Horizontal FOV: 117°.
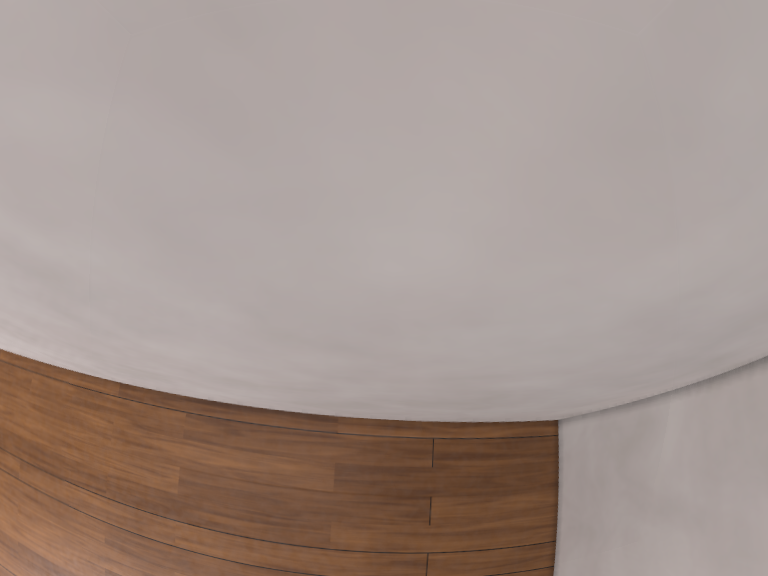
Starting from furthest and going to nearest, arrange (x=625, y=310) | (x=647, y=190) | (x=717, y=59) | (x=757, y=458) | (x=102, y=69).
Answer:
(x=757, y=458), (x=625, y=310), (x=647, y=190), (x=102, y=69), (x=717, y=59)

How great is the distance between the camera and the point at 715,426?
71.6 cm

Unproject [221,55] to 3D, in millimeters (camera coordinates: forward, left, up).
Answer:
(123, 67, 95)

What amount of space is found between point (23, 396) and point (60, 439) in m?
0.45

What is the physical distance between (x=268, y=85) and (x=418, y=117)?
0.07 meters

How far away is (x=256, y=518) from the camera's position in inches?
55.94

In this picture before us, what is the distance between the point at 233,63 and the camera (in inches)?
5.02

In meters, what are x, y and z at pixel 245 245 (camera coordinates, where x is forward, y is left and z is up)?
(0.267, 0.104, 0.032)

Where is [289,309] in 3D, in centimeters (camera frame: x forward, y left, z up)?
(38.7, 10.0, -2.3)

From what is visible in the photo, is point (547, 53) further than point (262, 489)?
No

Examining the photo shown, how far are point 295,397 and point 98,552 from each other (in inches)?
63.74

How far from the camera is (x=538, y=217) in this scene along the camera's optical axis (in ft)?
0.71

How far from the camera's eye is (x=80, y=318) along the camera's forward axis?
1.683ft

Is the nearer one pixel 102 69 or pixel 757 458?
pixel 102 69

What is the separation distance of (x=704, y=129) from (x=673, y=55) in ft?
0.18

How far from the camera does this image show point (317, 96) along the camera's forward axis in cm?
14.6

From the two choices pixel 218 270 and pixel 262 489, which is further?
pixel 262 489

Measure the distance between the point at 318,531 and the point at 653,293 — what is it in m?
1.66

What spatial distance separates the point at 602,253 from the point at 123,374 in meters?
1.58

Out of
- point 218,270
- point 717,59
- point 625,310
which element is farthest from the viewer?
point 625,310

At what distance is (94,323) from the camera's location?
1.742 ft

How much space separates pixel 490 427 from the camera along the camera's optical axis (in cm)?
166.5

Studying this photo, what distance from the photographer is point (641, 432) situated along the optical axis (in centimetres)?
105.0
